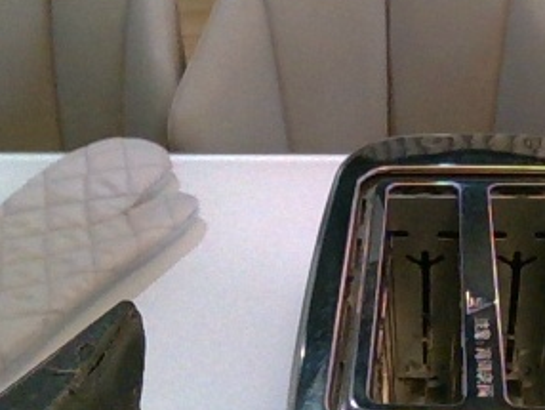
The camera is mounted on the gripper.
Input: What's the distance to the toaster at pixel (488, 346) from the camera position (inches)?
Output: 12 inches
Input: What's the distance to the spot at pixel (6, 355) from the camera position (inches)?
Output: 22 inches
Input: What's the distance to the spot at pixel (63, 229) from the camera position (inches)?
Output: 27 inches
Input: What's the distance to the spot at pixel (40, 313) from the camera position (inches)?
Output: 23 inches
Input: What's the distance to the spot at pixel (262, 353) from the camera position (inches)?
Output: 23 inches
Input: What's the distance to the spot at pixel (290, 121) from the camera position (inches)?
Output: 36 inches
